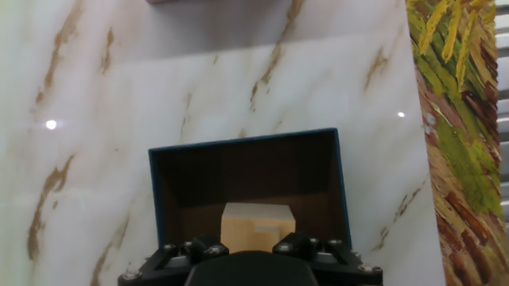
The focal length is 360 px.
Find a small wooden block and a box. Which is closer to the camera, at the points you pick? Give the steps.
Small wooden block: pixel (257, 223), depth: about 28.0 cm
Box: pixel (274, 169), depth: about 34.0 cm
Compare the depths: 28.0 < 34.0
Answer: small wooden block
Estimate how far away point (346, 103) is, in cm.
34.1
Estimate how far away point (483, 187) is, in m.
0.34
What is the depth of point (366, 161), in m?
0.34
